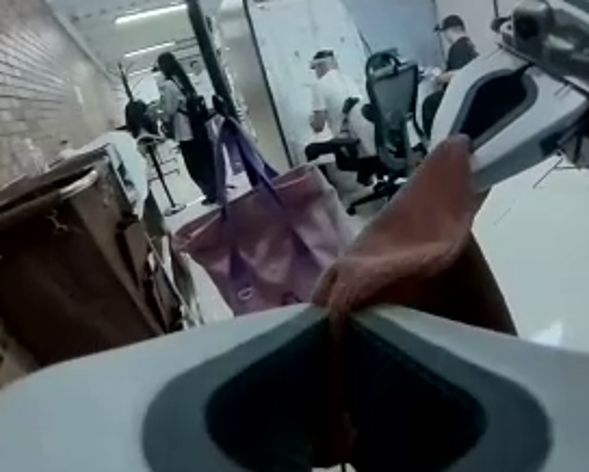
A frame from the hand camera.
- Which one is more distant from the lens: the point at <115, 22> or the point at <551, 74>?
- The point at <115, 22>, it's more distant.
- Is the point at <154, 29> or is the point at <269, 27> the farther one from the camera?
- The point at <154, 29> sits farther back.
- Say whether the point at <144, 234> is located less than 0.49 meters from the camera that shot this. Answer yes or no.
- No
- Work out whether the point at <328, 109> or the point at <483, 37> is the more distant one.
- The point at <483, 37> lies farther out.
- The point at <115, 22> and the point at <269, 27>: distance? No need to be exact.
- I get 2.6 meters.
